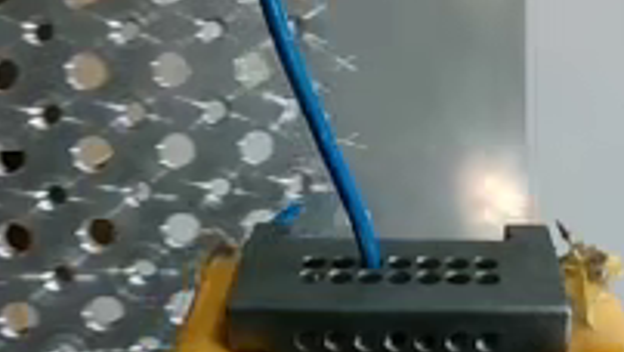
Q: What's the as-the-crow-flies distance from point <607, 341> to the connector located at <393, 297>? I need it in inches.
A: 1.1 in.
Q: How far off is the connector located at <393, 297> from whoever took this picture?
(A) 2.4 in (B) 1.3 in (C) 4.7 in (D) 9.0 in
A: (C) 4.7 in
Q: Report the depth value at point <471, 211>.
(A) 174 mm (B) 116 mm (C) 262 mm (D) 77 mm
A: (C) 262 mm
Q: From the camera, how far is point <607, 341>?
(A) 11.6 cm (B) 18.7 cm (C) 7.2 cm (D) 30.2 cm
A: (A) 11.6 cm
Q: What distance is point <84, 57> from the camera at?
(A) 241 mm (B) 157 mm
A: (A) 241 mm
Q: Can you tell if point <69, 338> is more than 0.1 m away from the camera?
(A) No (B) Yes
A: (B) Yes
